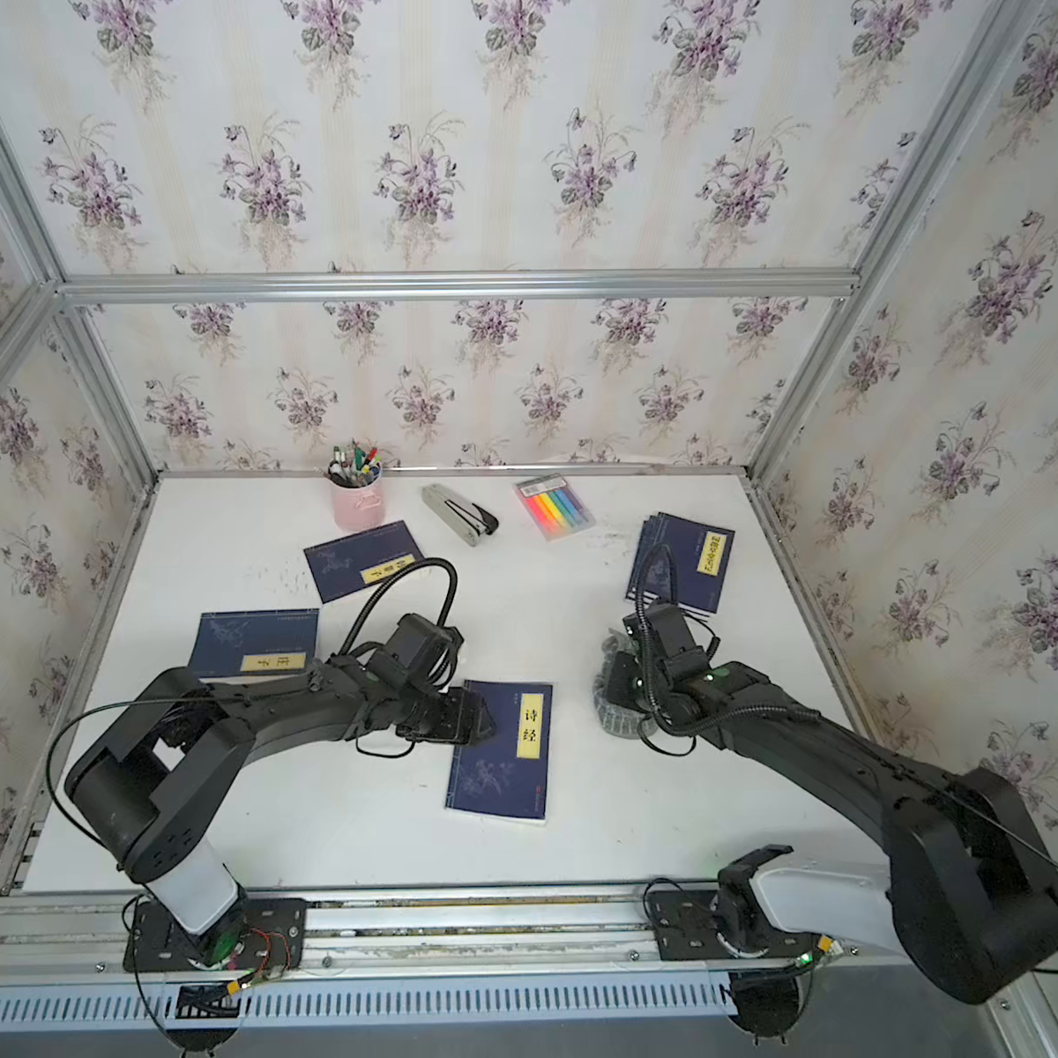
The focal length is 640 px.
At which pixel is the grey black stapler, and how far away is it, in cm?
(470, 527), 111.9 cm
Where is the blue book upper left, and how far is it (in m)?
(345, 566), 1.086 m
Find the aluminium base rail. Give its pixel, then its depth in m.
(605, 930), 0.764 m
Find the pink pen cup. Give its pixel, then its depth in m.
(358, 511), 1.081 m
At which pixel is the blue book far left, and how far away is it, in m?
(235, 644), 0.984 m
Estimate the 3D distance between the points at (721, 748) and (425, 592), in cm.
54.2
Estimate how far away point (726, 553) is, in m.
1.079
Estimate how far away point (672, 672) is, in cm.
68.7
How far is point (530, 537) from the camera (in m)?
1.148
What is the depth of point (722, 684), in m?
0.632
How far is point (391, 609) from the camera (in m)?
1.039
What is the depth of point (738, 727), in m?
0.592
